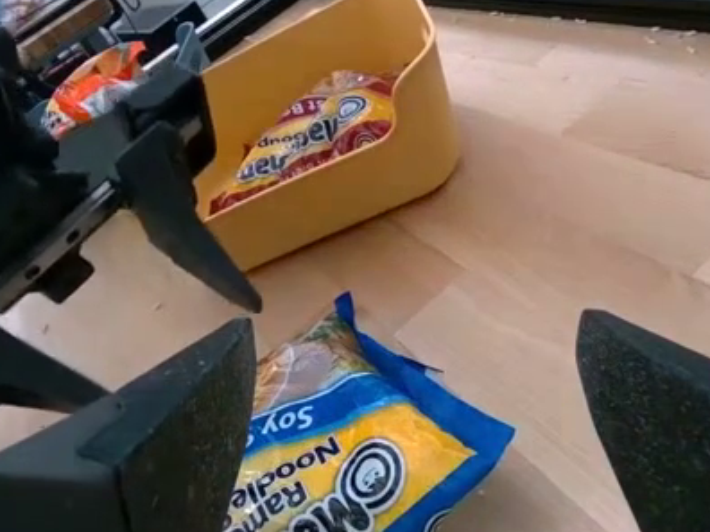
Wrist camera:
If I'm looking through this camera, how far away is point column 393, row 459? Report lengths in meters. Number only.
0.181
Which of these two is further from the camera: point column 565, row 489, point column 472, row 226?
point column 472, row 226
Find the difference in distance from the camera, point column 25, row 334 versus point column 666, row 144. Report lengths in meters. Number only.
0.154
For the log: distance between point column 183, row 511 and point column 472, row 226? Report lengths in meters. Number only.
0.239
